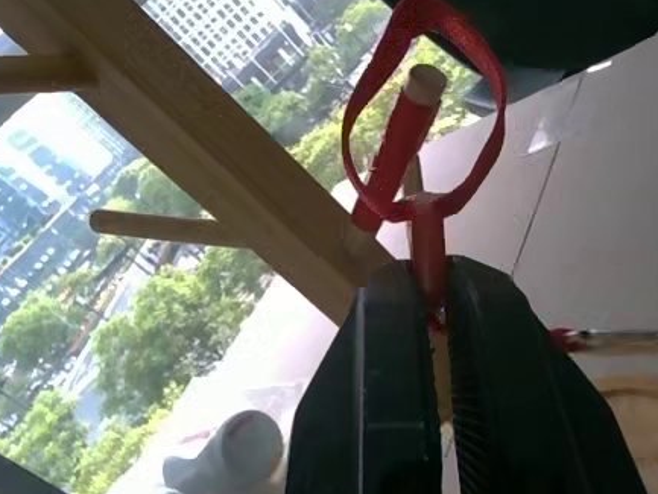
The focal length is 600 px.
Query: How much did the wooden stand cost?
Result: The price of the wooden stand cannot be determined from the photo.
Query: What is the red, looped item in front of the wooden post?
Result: It is a strap or lanyard formed into a loop.
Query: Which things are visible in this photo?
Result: Wooden stand with pegs, red strap, black gripper, white object, window, trees, buildings.
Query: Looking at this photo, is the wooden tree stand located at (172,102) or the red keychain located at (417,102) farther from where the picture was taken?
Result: The wooden tree stand
